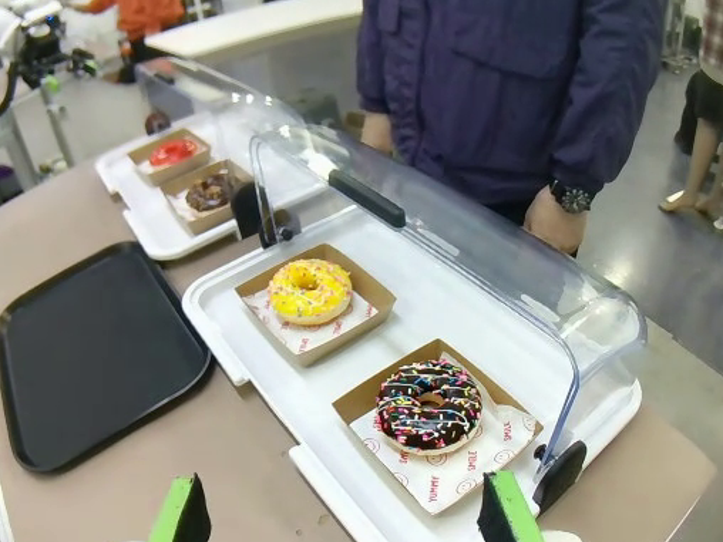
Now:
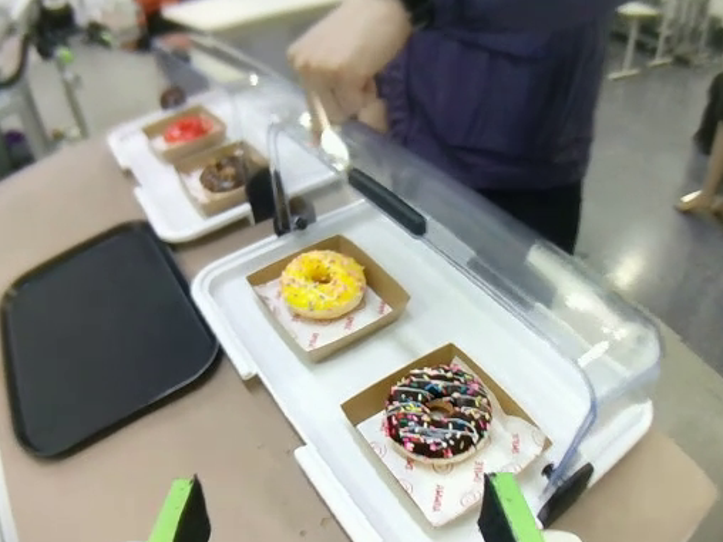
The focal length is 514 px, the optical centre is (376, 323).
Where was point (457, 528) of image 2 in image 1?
[454, 516]
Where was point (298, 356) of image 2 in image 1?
[288, 361]
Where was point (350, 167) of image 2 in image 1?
[332, 169]
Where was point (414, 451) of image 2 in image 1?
[407, 443]
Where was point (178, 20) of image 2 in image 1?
[162, 48]
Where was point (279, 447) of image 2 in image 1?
[274, 449]
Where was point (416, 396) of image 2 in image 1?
[406, 390]
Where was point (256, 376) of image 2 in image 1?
[249, 382]
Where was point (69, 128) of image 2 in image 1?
[56, 161]
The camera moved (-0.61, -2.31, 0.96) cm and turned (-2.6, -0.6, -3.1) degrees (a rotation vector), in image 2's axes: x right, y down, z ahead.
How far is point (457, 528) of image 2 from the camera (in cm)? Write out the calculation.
In image 1: (454, 516)
Lens distortion: too large to triangulate
Depth: about 40.0 cm
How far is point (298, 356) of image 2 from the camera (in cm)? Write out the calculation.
In image 1: (288, 361)
Lens distortion: small
Without the rotation = (288, 361) rotated by (2.6, 0.6, 3.1) degrees = (292, 333)
Disparity in y = 333 - 356 = -23 px
Pixels from centre = 333 - 323 = 10 px
Depth = (focal length * move down - pixels from centre * move ahead) / disparity = (514 * (-2.31) - 10 * 0.96) / (-23) = (-1187.34 - 9.6) / (-23) = -1196.94 / (-23) = 52.0 cm
